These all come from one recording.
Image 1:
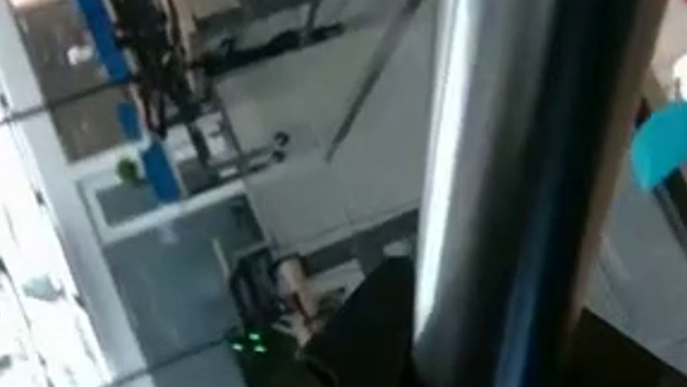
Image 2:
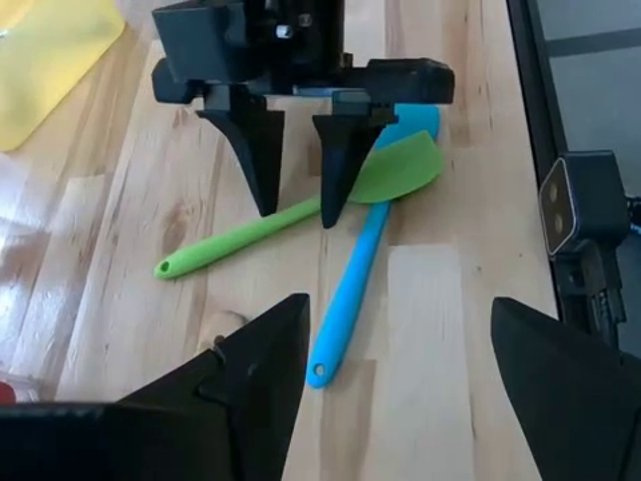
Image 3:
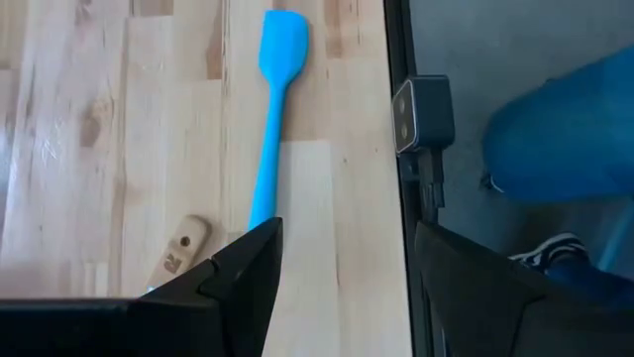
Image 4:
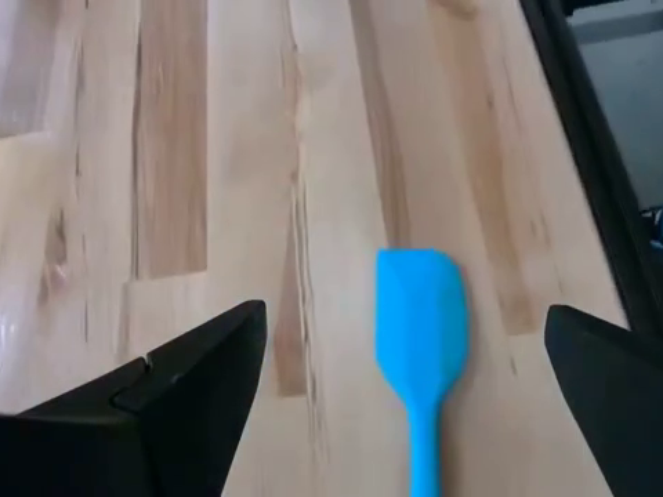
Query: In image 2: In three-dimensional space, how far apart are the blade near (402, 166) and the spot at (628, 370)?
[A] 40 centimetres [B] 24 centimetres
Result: [B]
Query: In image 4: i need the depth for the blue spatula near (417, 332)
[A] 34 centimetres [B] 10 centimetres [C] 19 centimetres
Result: [C]
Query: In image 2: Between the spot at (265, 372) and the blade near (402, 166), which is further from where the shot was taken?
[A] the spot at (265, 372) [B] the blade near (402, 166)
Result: [B]
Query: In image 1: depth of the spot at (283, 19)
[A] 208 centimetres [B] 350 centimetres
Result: [B]
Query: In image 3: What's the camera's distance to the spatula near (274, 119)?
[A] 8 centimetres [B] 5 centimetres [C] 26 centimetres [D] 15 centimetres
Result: [C]
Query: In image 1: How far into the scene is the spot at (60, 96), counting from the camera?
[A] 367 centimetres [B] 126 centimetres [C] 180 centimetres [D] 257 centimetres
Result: [A]
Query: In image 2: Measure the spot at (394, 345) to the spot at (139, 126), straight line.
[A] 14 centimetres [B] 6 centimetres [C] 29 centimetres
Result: [C]
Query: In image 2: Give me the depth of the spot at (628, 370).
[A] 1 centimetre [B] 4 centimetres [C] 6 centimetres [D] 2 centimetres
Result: [C]
